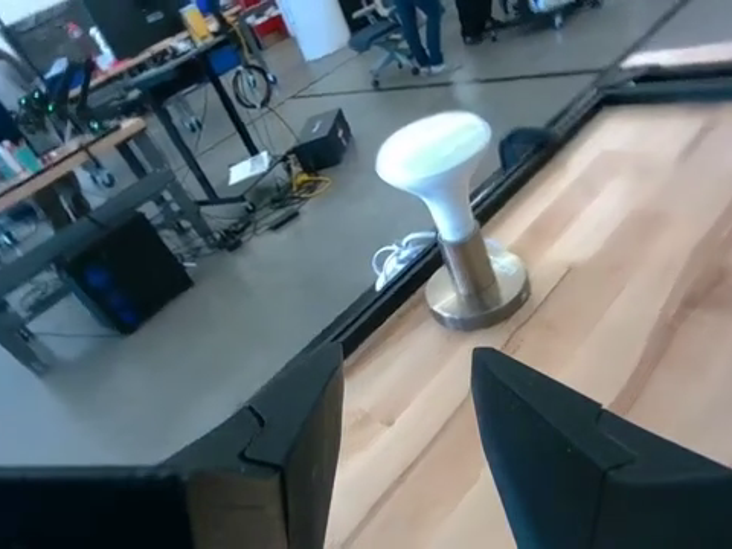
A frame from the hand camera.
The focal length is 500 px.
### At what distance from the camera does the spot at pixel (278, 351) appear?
1.986m.

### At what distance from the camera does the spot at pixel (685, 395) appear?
0.327m.

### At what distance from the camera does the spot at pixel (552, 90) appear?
2.880m.

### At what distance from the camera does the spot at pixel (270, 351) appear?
2.003m.

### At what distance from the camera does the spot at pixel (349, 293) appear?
2.108m.

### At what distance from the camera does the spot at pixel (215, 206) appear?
3.325m.

